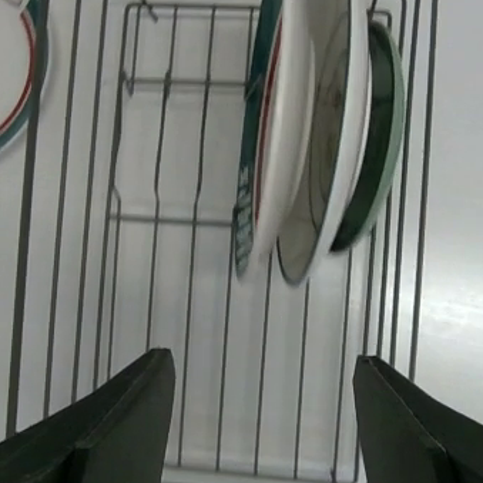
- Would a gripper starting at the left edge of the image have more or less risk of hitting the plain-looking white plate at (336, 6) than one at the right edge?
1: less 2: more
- 1
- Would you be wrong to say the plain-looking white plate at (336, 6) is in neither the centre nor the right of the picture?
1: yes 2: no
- 1
